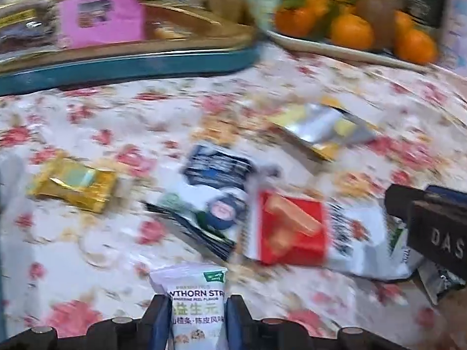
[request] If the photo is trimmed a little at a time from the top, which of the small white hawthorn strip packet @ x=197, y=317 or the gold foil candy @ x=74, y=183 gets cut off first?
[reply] The gold foil candy
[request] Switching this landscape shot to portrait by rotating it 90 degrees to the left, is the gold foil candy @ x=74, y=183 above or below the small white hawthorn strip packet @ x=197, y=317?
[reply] Below
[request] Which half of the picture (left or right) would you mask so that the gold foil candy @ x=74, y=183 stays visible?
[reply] Right
